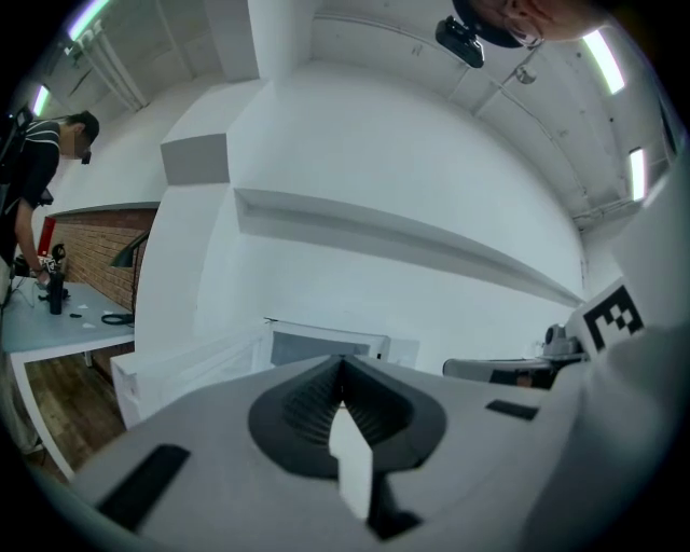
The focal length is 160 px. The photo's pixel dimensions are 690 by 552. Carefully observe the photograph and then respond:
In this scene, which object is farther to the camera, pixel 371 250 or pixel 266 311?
pixel 371 250

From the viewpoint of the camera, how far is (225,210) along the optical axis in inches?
21.53

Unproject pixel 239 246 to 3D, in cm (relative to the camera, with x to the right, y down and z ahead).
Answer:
(-49.5, -13.9, 67.9)

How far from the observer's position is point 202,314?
1.599ft

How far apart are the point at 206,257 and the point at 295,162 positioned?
52.2 centimetres

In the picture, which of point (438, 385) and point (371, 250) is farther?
point (371, 250)

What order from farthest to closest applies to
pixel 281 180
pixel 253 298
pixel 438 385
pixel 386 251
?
pixel 386 251 → pixel 253 298 → pixel 281 180 → pixel 438 385

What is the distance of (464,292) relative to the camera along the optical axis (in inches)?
32.26

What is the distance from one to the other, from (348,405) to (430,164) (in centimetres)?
99.8

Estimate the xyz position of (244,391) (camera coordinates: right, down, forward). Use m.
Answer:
(-0.043, 0.050, 0.054)

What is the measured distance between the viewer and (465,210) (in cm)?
69.1

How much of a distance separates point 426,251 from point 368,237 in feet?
1.07

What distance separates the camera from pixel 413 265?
0.79 m

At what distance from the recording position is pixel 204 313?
1.645ft

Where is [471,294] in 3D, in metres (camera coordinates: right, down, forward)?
(0.753, 0.114, 0.827)

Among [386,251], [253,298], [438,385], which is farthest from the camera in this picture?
[386,251]

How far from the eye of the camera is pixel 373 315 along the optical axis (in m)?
0.73

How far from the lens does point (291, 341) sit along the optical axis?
62.9cm

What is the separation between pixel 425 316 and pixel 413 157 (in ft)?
2.66

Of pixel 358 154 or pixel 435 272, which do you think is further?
pixel 435 272

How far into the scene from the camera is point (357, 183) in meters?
0.62

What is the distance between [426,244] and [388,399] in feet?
2.91

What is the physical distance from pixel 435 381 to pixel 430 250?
876 millimetres
